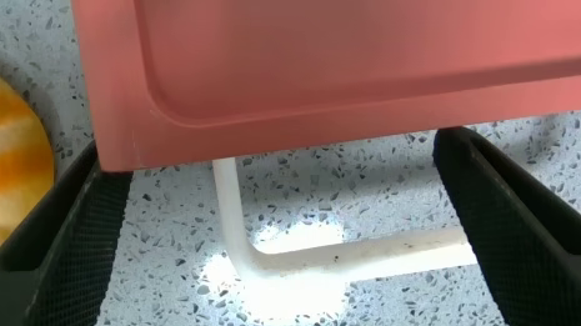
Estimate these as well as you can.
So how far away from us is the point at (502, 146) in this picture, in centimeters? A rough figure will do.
18
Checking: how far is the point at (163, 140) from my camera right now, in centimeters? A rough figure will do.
8
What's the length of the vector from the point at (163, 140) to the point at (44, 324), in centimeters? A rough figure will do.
4
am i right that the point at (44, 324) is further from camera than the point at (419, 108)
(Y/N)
N
